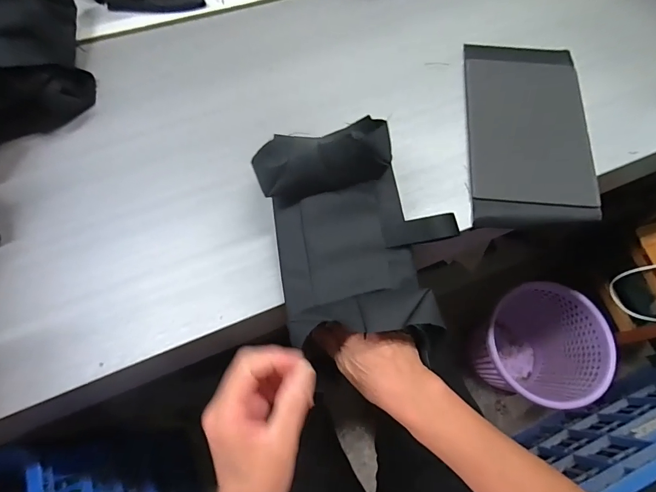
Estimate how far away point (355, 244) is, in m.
0.37
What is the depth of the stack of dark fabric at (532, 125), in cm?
51.3
